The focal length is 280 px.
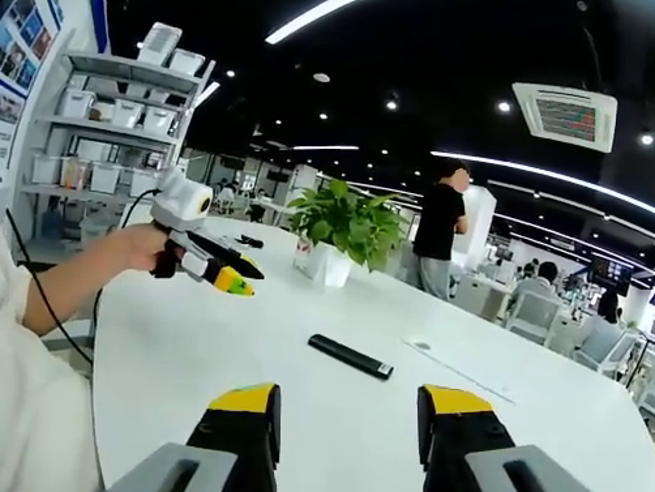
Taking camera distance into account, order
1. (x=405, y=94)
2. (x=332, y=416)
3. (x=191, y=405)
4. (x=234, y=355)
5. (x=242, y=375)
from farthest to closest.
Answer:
(x=405, y=94) → (x=234, y=355) → (x=242, y=375) → (x=332, y=416) → (x=191, y=405)

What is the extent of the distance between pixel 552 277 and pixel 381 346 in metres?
2.631

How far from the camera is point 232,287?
32.1cm

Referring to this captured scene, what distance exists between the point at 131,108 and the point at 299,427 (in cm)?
260.1

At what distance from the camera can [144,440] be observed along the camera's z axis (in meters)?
0.156

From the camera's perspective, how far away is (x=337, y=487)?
0.174 meters

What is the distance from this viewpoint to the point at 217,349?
0.349 metres

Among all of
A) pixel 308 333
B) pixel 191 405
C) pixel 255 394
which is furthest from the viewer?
pixel 308 333

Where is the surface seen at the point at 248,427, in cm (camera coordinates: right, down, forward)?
(-2.7, 5.8, 7.3)

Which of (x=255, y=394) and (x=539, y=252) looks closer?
(x=255, y=394)

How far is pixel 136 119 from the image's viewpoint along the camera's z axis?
1778mm

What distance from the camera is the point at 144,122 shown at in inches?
71.91

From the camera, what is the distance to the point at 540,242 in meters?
4.654

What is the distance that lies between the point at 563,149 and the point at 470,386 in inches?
151.30

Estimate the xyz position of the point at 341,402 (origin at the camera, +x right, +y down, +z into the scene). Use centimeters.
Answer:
(1.6, 19.9, 31.0)

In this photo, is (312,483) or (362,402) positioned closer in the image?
(312,483)

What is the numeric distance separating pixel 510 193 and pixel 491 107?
9.587 feet

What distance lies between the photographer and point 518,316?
208.5cm

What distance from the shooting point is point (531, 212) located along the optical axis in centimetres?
469.9

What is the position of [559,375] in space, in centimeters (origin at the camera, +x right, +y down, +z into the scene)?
(66.7, 36.2, 51.4)

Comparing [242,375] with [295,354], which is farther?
[295,354]

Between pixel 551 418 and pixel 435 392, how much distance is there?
0.504 meters

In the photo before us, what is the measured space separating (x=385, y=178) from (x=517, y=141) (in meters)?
2.724
